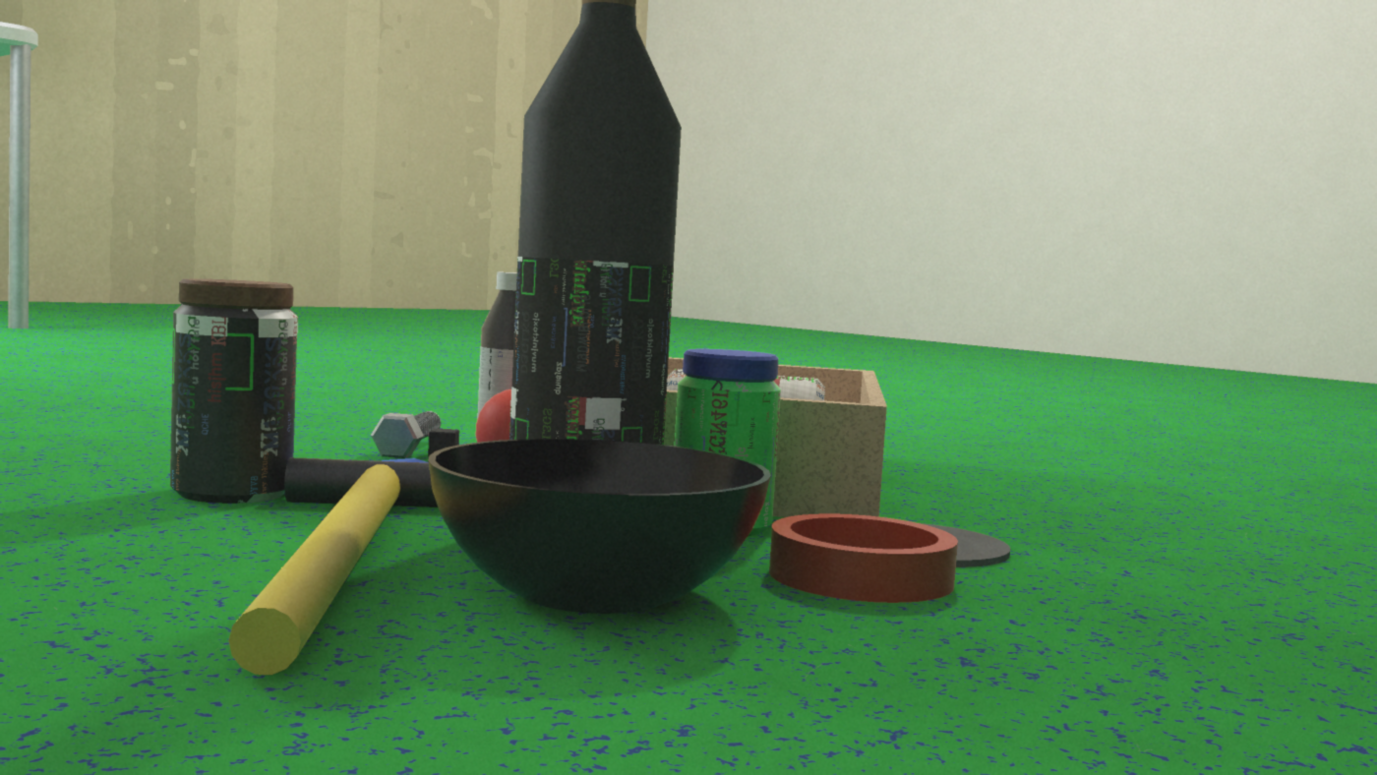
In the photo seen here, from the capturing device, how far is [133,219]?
287.3 cm

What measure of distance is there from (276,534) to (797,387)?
0.394 meters

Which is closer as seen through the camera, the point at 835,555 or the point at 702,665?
the point at 702,665

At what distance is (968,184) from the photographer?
3.206m

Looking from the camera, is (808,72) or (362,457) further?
(808,72)

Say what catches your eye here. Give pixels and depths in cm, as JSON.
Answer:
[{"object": "block", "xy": [442, 439], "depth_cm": 96.3}, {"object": "bowl", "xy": [596, 529], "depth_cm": 51.9}]

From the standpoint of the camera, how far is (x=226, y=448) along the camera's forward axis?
745 mm

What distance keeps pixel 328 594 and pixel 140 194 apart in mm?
2655

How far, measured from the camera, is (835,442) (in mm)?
803

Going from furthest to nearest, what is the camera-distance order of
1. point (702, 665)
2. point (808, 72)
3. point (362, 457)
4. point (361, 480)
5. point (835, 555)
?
point (808, 72) > point (362, 457) > point (361, 480) > point (835, 555) > point (702, 665)

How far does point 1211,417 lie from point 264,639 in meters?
1.452

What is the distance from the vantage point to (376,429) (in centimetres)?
95.3

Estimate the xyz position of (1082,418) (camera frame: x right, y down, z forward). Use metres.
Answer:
(0.476, 0.037, 1.540)

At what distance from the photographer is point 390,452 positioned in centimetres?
95.3

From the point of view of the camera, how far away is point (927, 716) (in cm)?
45.6

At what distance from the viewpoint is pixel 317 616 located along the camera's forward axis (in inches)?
19.27

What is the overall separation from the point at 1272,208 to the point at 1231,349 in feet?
1.016

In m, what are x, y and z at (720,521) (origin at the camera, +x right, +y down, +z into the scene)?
(0.014, 0.057, 0.541)
